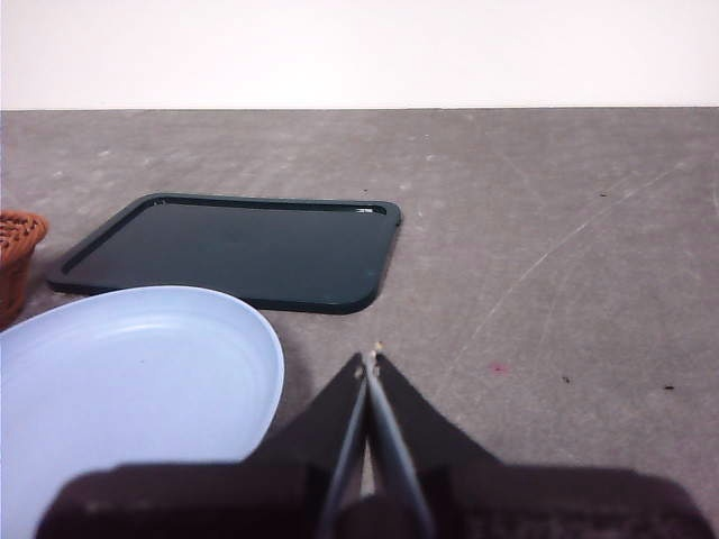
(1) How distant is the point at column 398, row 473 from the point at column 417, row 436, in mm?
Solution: 7 mm
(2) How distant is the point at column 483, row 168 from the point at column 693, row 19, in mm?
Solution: 359 mm
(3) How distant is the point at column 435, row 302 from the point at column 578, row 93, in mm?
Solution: 505 mm
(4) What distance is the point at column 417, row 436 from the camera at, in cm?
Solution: 8.7 cm
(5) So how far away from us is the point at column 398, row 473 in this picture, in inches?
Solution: 3.5 in
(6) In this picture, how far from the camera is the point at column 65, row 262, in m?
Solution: 0.414 m
